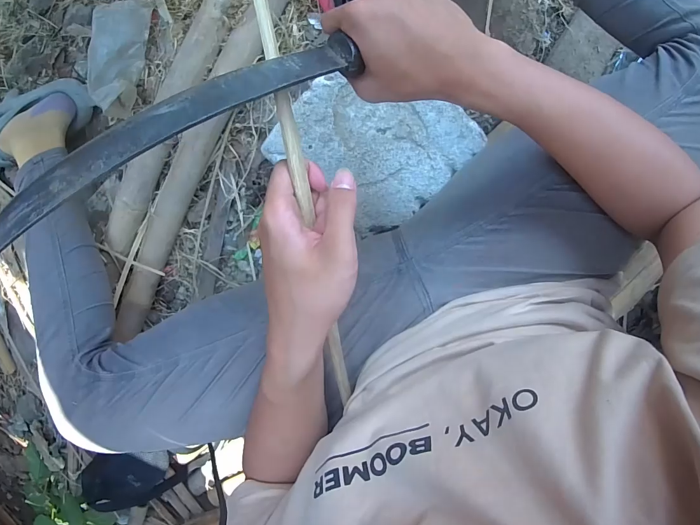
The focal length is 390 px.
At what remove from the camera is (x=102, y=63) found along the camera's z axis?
420mm

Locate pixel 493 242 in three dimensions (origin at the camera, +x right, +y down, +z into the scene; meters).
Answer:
(0.127, -0.018, 0.331)

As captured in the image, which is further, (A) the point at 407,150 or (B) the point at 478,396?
(A) the point at 407,150

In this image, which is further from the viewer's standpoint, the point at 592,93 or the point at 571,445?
the point at 592,93

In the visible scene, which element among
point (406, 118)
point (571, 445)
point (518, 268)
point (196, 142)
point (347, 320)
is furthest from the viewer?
point (196, 142)

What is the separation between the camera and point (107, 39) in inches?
16.12

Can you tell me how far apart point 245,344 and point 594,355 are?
298mm

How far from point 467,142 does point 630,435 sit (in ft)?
1.170

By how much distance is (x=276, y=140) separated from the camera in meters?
0.416

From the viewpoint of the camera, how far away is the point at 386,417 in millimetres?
262

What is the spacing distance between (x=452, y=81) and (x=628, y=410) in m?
0.227

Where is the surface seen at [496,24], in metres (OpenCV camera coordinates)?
(0.212, -0.336, 0.451)

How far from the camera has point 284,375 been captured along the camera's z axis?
27.4 cm

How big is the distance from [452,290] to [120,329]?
51.7 cm

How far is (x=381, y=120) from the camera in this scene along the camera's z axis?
1.345 ft

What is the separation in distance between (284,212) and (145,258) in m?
0.363

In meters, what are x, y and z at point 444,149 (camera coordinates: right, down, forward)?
(0.109, -0.129, 0.427)

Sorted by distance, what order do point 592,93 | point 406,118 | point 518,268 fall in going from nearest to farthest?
1. point 592,93
2. point 518,268
3. point 406,118

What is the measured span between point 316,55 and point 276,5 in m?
0.243

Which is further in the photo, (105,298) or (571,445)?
(105,298)

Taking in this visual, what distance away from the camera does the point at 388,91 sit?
253mm

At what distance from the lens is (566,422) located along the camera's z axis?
17.3 cm

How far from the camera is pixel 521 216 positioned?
1.061ft
